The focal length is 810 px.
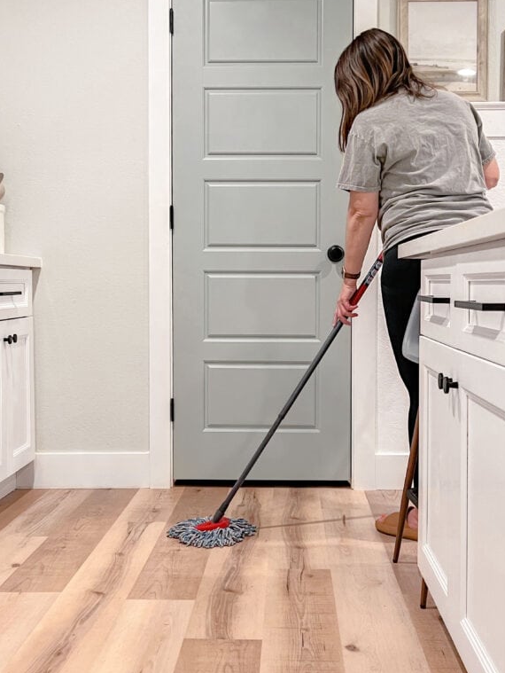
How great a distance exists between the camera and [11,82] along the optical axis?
335cm

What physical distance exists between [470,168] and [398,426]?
49.8 inches

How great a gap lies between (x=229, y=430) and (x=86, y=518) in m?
0.74

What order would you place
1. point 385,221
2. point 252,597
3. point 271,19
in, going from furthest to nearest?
point 271,19, point 385,221, point 252,597

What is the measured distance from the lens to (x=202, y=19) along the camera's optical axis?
130 inches

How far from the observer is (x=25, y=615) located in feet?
6.68

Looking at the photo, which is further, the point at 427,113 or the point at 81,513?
the point at 81,513

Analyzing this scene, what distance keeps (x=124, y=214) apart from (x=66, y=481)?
3.78 ft

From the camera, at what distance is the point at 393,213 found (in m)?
2.52

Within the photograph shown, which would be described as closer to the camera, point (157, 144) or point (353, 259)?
point (353, 259)

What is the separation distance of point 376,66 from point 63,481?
207cm

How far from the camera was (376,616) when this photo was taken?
6.67 feet

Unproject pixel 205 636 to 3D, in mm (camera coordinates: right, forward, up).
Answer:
(-111, 1915, -716)

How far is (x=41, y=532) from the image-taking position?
2769 millimetres

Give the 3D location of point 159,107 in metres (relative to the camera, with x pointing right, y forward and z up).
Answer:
(-0.38, 3.33, 0.94)

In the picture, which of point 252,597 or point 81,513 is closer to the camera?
point 252,597

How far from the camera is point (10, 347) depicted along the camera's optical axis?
3075mm

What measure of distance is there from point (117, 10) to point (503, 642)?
2.90 m

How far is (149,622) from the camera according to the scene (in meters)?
2.00

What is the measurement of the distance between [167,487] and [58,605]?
4.28 feet

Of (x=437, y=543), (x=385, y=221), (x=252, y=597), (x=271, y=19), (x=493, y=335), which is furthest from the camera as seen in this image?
(x=271, y=19)

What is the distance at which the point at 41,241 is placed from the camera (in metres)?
3.38

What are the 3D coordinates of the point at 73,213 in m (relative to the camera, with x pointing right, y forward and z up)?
(-0.75, 3.38, 0.51)
